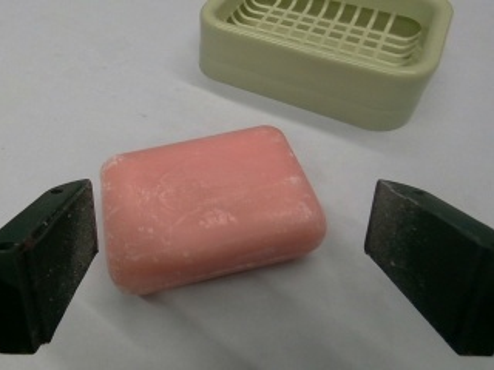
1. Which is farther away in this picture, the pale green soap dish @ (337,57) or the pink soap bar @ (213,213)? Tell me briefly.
That would be the pale green soap dish.
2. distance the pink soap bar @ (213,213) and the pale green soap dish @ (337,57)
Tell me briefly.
It's about 98 millimetres.
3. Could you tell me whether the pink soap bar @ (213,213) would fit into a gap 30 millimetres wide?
nope
